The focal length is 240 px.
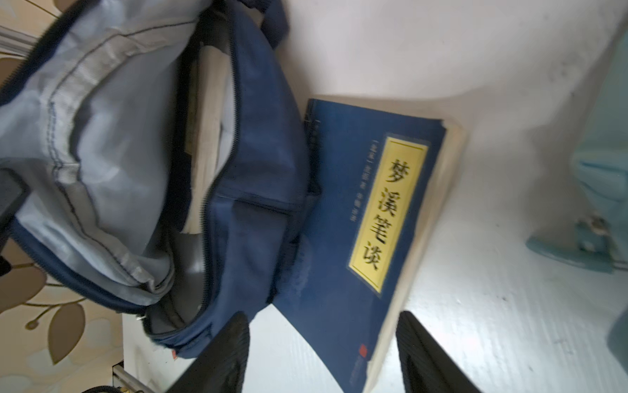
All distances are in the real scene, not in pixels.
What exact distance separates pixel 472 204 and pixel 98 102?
0.251m

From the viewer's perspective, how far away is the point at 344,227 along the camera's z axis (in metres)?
0.180

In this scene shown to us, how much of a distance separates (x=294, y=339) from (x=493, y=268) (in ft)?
0.572

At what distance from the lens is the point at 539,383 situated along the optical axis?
12.3 centimetres

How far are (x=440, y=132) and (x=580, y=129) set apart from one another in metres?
0.061

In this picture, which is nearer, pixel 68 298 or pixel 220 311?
pixel 220 311

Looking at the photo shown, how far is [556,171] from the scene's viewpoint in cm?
11.8

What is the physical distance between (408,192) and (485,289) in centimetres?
6.7

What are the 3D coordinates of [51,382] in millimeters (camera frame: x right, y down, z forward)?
(-579, 382, 541)

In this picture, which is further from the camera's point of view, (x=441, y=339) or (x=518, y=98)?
(x=441, y=339)

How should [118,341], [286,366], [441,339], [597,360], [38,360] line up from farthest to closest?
[118,341]
[38,360]
[286,366]
[441,339]
[597,360]

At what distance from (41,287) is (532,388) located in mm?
840

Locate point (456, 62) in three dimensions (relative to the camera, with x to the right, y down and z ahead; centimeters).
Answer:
(9.0, -7.8, 14.6)

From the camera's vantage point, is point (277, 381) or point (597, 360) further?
point (277, 381)

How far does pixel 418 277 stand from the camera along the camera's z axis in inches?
6.29

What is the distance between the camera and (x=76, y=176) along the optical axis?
17.4cm

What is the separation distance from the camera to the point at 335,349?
0.185 m

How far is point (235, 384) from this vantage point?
0.284ft

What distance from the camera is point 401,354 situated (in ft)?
0.313

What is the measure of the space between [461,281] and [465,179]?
58mm

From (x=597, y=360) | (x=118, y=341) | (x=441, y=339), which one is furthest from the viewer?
(x=118, y=341)

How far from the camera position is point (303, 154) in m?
0.181

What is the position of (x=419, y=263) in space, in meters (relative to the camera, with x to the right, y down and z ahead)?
(0.071, 0.042, 0.160)
